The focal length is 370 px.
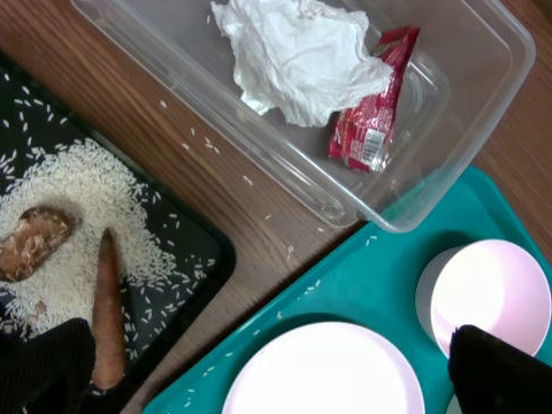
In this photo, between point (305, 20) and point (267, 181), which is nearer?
point (305, 20)

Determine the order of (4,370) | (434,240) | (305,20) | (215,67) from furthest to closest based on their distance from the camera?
(434,240)
(215,67)
(305,20)
(4,370)

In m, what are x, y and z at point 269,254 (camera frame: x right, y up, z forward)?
(-0.006, -0.043, 0.340)

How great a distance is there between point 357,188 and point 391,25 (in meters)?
0.157

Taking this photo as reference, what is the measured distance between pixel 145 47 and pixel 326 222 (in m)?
0.221

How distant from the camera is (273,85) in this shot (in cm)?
29.5

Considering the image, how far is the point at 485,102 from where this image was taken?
28.0cm

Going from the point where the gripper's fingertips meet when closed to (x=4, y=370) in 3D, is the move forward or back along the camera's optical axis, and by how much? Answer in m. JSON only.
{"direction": "back", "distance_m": 0.030}

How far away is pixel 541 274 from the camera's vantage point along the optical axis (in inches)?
13.12

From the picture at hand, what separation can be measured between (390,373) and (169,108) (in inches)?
12.33

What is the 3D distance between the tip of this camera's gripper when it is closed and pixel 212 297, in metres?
0.235

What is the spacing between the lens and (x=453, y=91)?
13.96 inches

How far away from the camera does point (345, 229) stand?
35.5 cm

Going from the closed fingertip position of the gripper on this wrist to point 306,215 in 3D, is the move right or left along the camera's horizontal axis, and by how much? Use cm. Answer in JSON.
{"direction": "right", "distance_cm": 3.0}

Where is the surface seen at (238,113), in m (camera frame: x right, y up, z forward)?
(-0.033, 0.082, 0.328)

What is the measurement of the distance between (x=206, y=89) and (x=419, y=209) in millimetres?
203

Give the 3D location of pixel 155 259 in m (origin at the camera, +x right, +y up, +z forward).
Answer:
(-0.103, -0.045, 0.318)

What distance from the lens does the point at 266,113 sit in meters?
0.334

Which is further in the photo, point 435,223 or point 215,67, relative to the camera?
point 435,223

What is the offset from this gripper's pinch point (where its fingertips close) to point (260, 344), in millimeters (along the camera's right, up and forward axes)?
(-12, -89, 238)

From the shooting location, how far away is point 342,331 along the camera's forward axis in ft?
1.098

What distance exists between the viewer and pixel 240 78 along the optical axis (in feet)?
1.055

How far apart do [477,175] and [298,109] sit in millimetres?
198

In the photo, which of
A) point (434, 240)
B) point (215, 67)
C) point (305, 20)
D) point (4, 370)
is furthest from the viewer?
point (434, 240)

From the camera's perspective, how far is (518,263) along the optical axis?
1.121 ft

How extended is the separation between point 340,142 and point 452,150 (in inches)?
3.56
